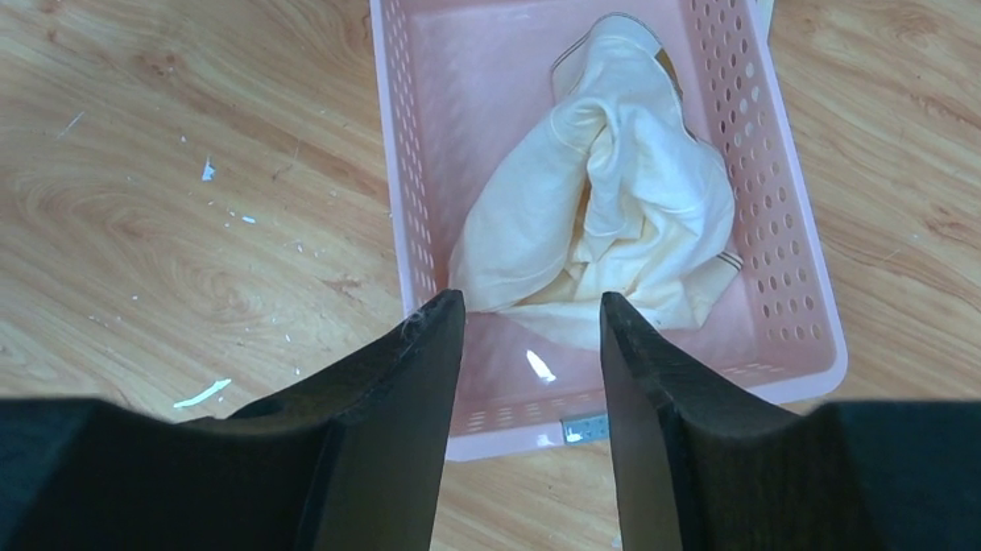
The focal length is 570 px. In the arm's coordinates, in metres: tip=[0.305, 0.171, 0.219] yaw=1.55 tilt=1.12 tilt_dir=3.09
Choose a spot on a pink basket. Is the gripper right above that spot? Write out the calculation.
Pink basket: at (397, 156)
Going straight down, the gripper lands at: (522, 346)
Gap right in the picture ≈ -0.065 m
Gap up in the picture ≈ 0.090 m
Picture right, in the arm's axes = (cos(yaw), sin(yaw)) = (cos(1.55), sin(1.55)) = (0.021, 1.000)
Picture up, in the arm's axes = (-sin(yaw), cos(yaw)) = (-1.000, 0.021)
Move = gap right × picture right + gap up × picture up = -0.065 × (0.021, 1.000) + 0.090 × (-1.000, 0.021) = (-0.091, -0.063) m
Goal = tip + move = (0.305, 0.171) + (-0.091, -0.063) = (0.214, 0.108) m
Length of the move = √((-0.091)² + (-0.063)²) = 0.111 m
Lined up (within 0.02 m)? 0.111 ≥ 0.02, so no
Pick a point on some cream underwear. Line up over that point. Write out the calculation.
Cream underwear: at (605, 203)
Going straight down, the gripper lands at: (522, 346)
Gap right in the picture ≈ 0.036 m
Gap up in the picture ≈ 0.059 m
Picture right, in the arm's axes = (cos(yaw), sin(yaw)) = (cos(1.55), sin(1.55)) = (0.021, 1.000)
Picture up, in the arm's axes = (-sin(yaw), cos(yaw)) = (-1.000, 0.021)
Move = gap right × picture right + gap up × picture up = 0.036 × (0.021, 1.000) + 0.059 × (-1.000, 0.021) = (-0.058, 0.037) m
Goal = tip + move = (0.305, 0.171) + (-0.058, 0.037) = (0.247, 0.208) m
Length of the move = √((-0.058)² + 0.037²) = 0.069 m
Already lined up (within 0.02 m)? 0.069 ≥ 0.02, so no
